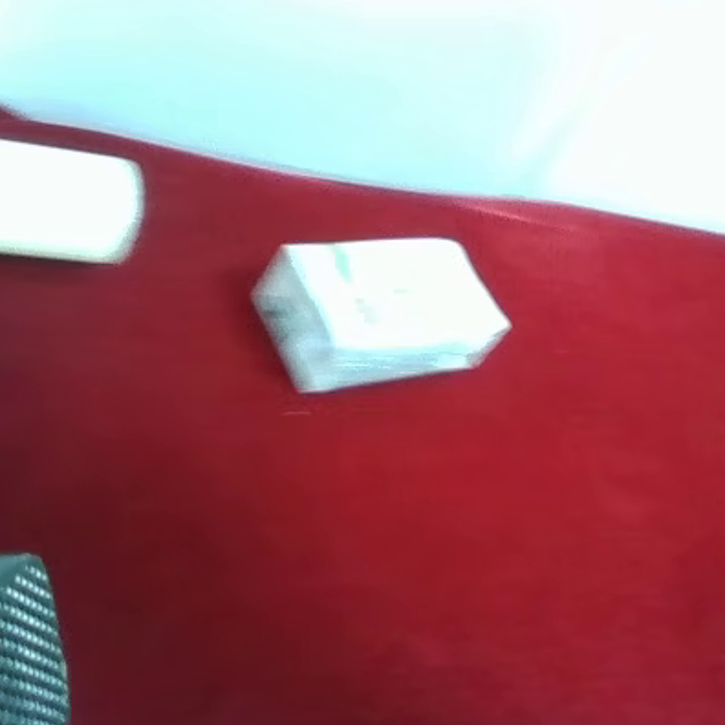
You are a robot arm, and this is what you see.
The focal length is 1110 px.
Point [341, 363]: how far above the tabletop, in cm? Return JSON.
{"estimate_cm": 2.8}

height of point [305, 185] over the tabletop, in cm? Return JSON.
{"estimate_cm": 0.0}

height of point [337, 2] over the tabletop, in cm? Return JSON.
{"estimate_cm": 10.7}

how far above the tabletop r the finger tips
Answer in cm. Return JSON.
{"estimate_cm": 30.9}

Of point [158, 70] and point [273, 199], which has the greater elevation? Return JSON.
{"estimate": "point [158, 70]"}

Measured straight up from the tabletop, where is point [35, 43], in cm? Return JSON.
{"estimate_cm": 3.9}

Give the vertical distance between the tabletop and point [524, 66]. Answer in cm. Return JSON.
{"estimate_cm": 10.0}

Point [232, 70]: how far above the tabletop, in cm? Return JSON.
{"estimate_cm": 5.1}

